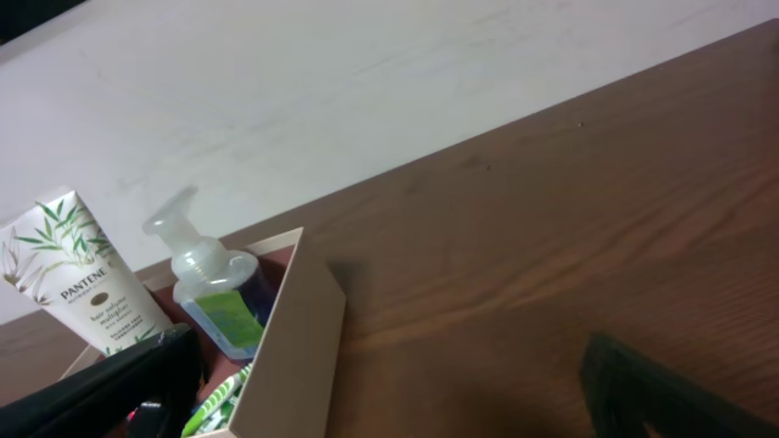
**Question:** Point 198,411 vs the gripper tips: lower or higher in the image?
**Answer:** lower

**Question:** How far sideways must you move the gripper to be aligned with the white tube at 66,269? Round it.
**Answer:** left by 0.25 meters

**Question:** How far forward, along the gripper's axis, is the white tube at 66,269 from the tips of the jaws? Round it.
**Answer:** 0.18 meters

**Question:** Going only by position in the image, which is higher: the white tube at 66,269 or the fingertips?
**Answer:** the white tube at 66,269

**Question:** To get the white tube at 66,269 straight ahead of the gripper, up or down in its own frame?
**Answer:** down

